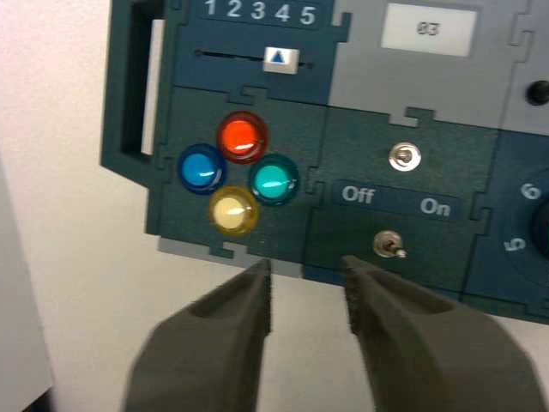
The distance between the camera and the bottom switch at (386, 246) comes out to 232 millimeters.
The extra depth of the spot at pixel (139, 192) over the spot at pixel (473, 257) is 127 millimeters.
As the crow flies, the spot at pixel (27, 337) to the bottom switch at (386, 246) is 370 millimeters.
